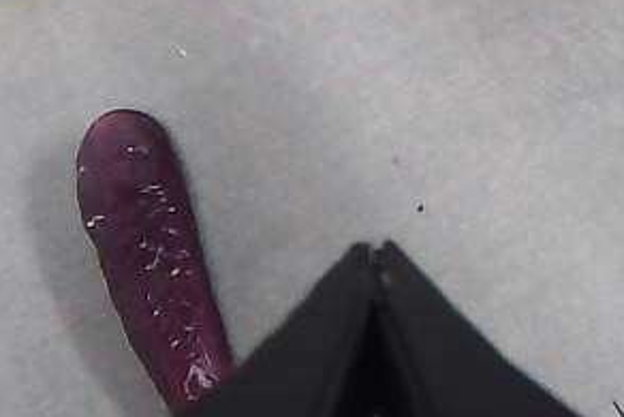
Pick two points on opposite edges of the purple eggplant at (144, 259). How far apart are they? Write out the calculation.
Real size ~ 3.9 cm
Opposite edges: (105, 273), (198, 242)
Apparent size = sqrt((198 - 105)**2 + (273 - 242)**2) = 98 px
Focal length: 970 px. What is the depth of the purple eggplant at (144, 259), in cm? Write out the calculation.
Distance = focal length * real size / apparent size = 970 * 3.9 / 98 = 38.6 cm
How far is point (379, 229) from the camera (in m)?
0.433
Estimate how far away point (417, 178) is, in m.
0.442
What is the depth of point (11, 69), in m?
0.482
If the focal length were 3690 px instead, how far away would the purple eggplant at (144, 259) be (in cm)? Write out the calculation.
Distance = focal length * real size / apparent size = 3690 * 3.9 / 98 = 146.8 cm
